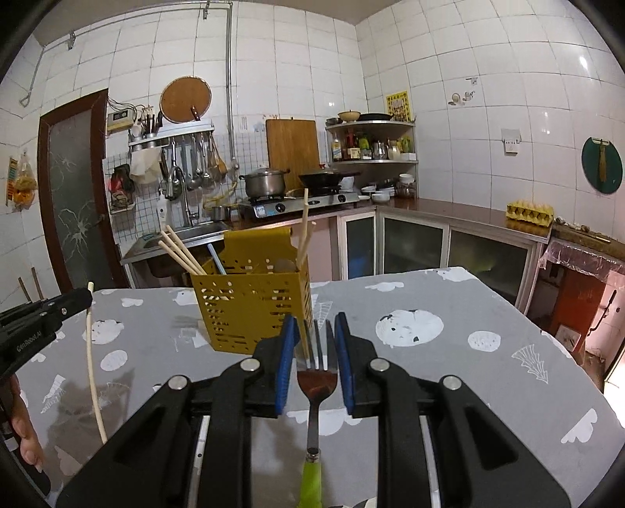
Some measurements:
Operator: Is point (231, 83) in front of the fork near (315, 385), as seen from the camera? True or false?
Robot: False
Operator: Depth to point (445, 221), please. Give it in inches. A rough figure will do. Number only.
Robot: 44
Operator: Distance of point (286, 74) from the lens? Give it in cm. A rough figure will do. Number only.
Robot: 153
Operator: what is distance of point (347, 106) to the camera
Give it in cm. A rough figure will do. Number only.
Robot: 189
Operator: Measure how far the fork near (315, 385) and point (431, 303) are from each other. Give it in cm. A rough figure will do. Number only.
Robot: 37
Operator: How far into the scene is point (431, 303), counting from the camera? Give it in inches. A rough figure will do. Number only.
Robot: 16
